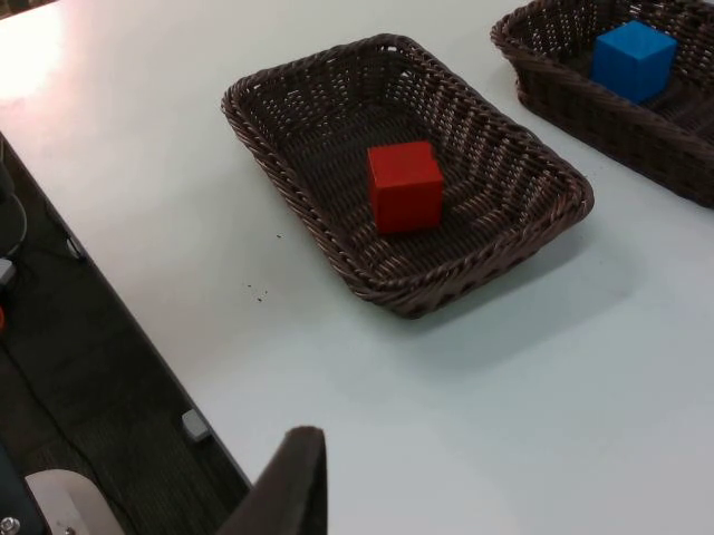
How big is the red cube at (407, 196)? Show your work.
Actual size: about 6.7 cm
Edges: (400, 144), (412, 230)
Size in the image = sqrt((412 - 400)^2 + (230 - 144)^2) = 87 px
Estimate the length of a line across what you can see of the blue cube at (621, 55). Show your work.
Actual size: about 7.5 cm
Edges: (596, 43), (669, 77)
Size in the image = sqrt((669 - 596)^2 + (77 - 43)^2) = 81 px
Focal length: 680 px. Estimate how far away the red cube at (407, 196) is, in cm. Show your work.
Depth = focal length * actual size / size in the image = 680 * 6.7 / 87 = 52.4 cm
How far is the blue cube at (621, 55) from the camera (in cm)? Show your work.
Depth = focal length * actual size / size in the image = 680 * 7.5 / 81 = 63.0 cm
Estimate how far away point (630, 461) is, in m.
0.41
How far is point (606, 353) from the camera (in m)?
0.47
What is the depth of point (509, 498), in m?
0.40
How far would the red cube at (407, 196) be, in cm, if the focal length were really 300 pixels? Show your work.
Depth = focal length * actual size / size in the image = 300 * 6.7 / 87 = 23.1 cm
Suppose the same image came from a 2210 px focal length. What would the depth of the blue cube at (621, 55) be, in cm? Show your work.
Depth = focal length * actual size / size in the image = 2210 * 7.5 / 81 = 204.6 cm
